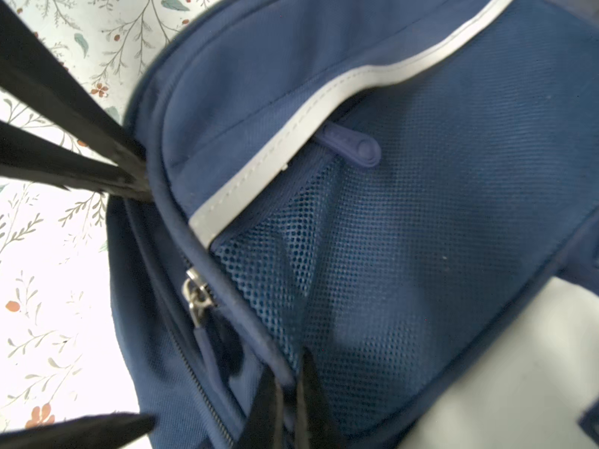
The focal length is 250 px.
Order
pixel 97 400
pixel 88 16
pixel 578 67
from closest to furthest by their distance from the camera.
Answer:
pixel 578 67 < pixel 97 400 < pixel 88 16

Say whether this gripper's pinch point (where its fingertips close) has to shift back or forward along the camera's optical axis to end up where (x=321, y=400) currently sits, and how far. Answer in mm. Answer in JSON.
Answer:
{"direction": "back", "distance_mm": 25}

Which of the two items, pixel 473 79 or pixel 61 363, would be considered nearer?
pixel 473 79

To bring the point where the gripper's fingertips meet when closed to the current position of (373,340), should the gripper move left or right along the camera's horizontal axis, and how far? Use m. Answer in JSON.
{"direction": "right", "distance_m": 0.031}

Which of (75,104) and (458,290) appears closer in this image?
(75,104)

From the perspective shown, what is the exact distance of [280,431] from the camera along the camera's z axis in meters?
0.06

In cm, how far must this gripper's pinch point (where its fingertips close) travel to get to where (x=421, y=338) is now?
5.0

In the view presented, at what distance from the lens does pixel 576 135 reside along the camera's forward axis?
4.30 inches

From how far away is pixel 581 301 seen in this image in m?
0.10

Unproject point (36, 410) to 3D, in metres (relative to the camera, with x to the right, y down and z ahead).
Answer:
(-0.180, 0.119, 0.169)

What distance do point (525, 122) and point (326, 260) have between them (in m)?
0.10

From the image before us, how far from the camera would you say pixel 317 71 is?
0.09 meters

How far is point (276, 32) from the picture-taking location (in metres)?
0.09

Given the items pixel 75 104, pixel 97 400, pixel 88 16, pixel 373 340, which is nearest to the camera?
pixel 75 104

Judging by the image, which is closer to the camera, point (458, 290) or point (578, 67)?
point (458, 290)

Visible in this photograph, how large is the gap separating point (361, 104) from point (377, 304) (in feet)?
0.25

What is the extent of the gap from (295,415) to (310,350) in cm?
2.4

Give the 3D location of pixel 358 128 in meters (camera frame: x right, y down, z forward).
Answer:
(0.023, -0.036, 0.101)

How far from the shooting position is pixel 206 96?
79mm

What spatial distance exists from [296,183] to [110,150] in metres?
0.06

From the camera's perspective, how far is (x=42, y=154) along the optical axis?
0.279 feet

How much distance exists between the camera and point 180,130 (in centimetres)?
7.7

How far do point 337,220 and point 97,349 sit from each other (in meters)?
0.20

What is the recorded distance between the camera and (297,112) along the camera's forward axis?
8.0cm

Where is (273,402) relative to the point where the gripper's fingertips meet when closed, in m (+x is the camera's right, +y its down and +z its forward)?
(-0.003, -0.004, -0.027)

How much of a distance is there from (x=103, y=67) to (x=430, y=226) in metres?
0.32

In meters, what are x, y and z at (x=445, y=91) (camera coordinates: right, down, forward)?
(0.064, -0.055, 0.112)
